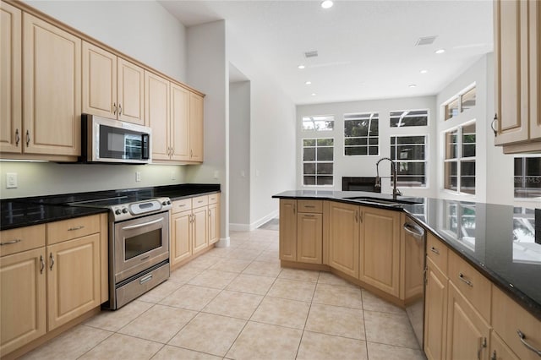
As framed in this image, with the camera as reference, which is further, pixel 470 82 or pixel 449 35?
pixel 470 82

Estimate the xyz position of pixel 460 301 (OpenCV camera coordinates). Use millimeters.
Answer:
(836, 534, 1183)

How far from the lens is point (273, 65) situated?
19.4 feet

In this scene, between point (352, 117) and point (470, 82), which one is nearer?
point (470, 82)

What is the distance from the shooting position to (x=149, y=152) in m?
3.14

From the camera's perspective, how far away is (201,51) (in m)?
4.34

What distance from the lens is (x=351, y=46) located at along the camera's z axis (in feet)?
16.3

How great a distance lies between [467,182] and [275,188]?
4643 mm

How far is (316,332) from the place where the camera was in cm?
202

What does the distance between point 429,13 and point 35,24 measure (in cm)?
471

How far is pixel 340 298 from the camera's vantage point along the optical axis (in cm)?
254

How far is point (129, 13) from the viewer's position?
3.31 m

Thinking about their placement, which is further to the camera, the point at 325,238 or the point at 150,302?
the point at 325,238

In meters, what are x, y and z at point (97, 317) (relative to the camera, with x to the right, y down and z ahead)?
(-1.42, 1.13, 2.21)

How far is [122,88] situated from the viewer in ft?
9.35

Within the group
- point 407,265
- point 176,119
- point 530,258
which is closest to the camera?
point 530,258

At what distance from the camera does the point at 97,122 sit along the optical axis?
2459 millimetres

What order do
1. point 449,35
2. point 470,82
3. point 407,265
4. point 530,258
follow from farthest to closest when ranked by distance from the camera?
1. point 470,82
2. point 449,35
3. point 407,265
4. point 530,258

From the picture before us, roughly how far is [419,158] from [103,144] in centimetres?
878

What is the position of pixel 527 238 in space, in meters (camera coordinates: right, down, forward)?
(1.27, 0.29, 1.33)

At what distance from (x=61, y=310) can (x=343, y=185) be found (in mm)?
8190

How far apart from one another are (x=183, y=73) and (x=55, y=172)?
2.57m

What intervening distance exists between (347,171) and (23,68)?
8342 millimetres
